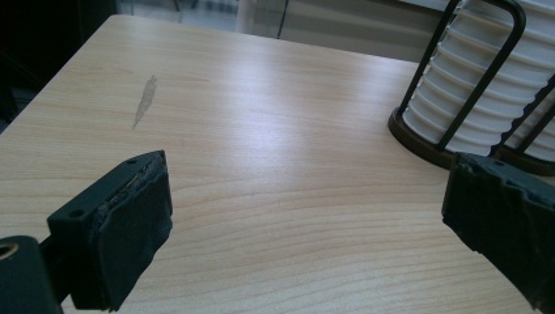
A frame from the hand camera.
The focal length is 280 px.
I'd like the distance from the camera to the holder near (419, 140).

25.6 centimeters, roughly.

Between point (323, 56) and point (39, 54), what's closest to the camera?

Point (323, 56) is closer to the camera.

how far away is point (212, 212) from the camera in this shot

About 16.2 centimeters.

